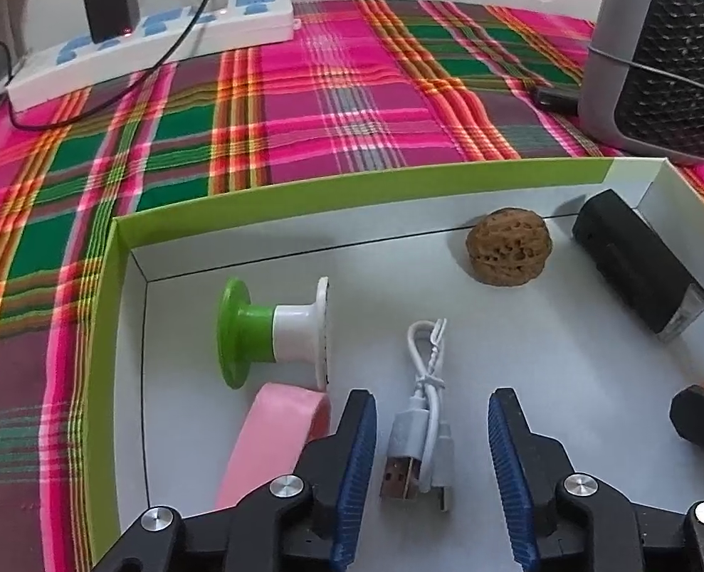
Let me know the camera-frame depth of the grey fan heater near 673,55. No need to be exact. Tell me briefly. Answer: Close to 16 cm.
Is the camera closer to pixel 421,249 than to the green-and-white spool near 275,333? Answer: no
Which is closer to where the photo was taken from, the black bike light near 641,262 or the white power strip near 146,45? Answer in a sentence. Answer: The black bike light sits closer.
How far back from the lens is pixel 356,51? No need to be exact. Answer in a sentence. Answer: It's about 29 cm away.
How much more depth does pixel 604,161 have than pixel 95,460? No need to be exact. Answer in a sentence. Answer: My estimate is 7 cm.
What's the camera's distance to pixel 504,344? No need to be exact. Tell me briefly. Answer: Approximately 15 cm.
